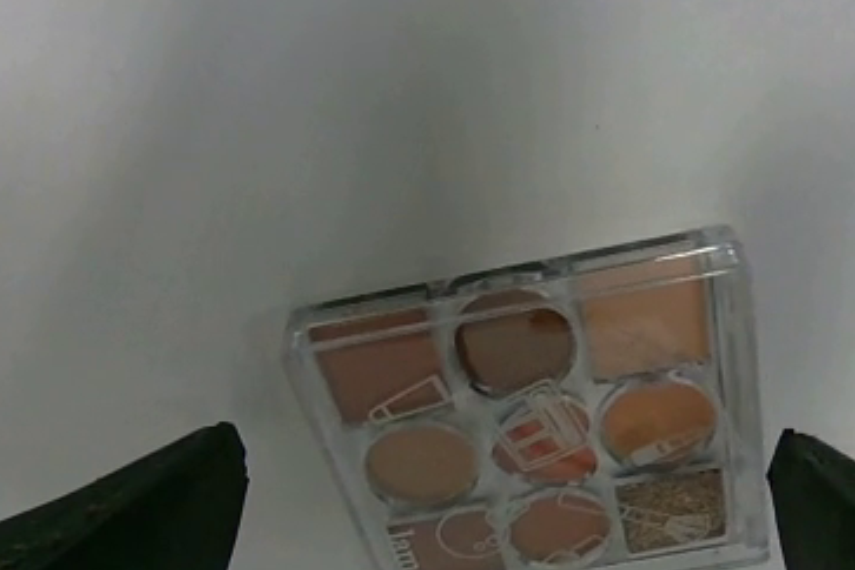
- the small square palette at x=528, y=420 horizontal offset from tool tip: Right: 0.4 cm
- the small square palette at x=528, y=420 ahead of fingertips along the tool axis: 0.6 cm
